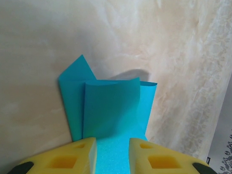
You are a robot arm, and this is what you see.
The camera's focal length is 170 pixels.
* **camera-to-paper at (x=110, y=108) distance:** 86 millimetres.
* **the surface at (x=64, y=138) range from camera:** 80 millimetres.
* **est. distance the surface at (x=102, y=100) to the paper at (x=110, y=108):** 7 millimetres.
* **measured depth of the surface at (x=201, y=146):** 390 millimetres.
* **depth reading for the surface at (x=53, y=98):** 70 millimetres.
